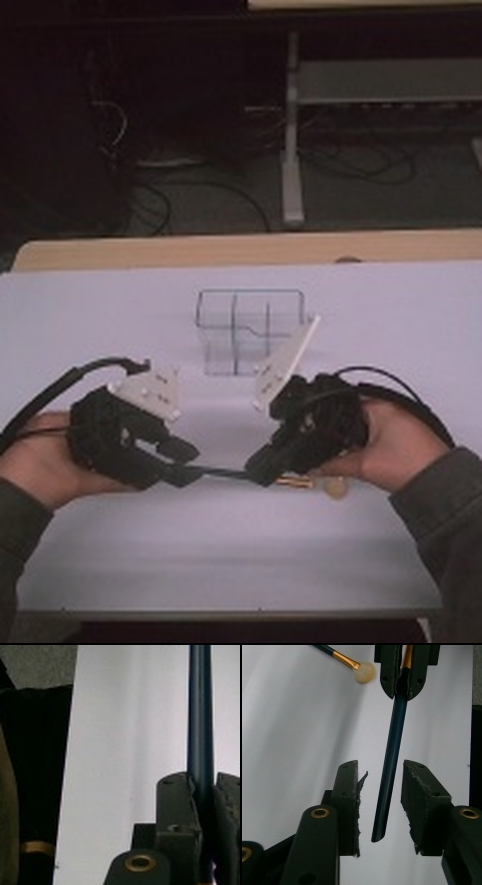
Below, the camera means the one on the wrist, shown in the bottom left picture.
1. Guess how far the spot at 71,817 is from the lens. Give it in m. Just the number.
0.230
2. The spot at 41,690 is less than 0.58 m from camera, true?
Yes.
3. Along the viewing direction, how far away is the spot at 83,652? Give it in m. Just the number.
0.274
4. what is distance of the spot at 218,839 to the camera
Give it in m. Just the number.
0.085
5. I'm trying to tell which is farther from the camera, the spot at 83,705 or the spot at 194,772.
spot at 83,705
6. Could you estimate how far the spot at 76,843 is from the camera? Give it in m. Just the number.
0.223
